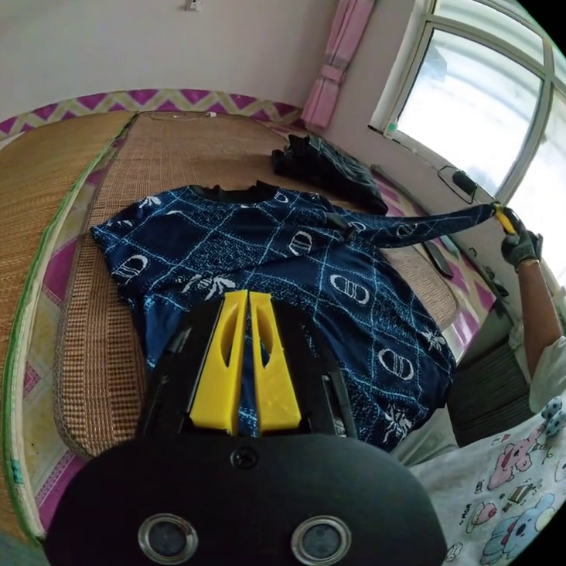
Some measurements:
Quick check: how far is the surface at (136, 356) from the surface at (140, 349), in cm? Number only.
1.0
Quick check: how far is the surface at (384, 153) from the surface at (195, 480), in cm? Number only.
198.8
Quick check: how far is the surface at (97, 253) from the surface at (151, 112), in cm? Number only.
174.9
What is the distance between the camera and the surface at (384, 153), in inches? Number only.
58.3
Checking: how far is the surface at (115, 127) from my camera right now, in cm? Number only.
80.0
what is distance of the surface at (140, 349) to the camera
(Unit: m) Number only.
0.245
